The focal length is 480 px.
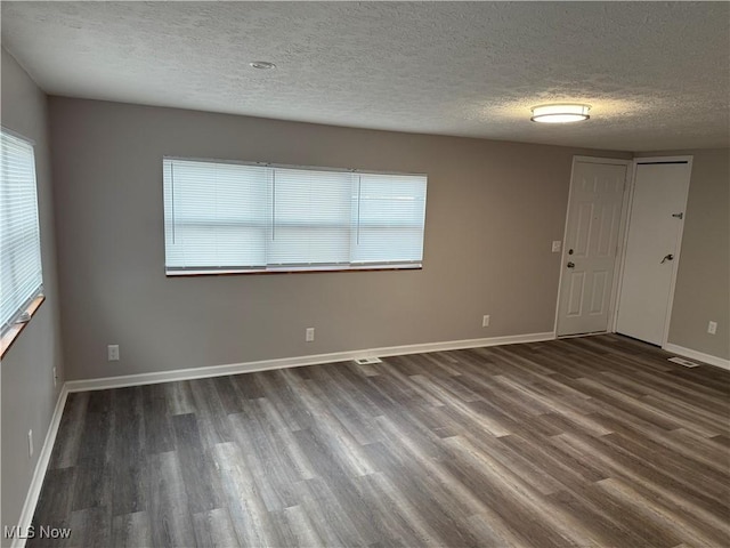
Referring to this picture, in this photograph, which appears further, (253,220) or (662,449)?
(253,220)

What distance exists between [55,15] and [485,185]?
13.0 ft

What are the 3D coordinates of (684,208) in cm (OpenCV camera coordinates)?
(343, -70, 511)

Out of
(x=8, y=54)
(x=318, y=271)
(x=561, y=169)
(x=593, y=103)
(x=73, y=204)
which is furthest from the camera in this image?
(x=561, y=169)

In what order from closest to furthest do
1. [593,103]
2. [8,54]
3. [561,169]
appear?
[8,54] → [593,103] → [561,169]

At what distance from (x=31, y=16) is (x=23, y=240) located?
1.11 m

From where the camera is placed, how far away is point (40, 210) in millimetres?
2875

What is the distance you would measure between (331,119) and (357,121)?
219 mm

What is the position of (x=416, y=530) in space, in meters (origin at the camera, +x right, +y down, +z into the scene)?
(0.25, 1.24, 2.30)

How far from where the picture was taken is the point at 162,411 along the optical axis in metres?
3.40

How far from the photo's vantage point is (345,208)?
4367 mm

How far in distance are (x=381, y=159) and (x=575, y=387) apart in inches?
106

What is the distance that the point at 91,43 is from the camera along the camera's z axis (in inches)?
80.4

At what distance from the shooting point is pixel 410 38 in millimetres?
1812

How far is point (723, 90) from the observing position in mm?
2432

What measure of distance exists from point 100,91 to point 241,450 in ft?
8.14

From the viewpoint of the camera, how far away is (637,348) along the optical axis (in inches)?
211

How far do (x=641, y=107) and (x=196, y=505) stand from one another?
3390 millimetres

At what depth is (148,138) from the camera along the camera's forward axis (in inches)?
141

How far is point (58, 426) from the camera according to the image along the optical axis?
3098 mm

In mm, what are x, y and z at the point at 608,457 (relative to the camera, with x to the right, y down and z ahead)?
(1559, 1172, 3045)

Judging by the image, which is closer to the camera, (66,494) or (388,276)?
(66,494)

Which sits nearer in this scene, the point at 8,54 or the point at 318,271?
the point at 8,54
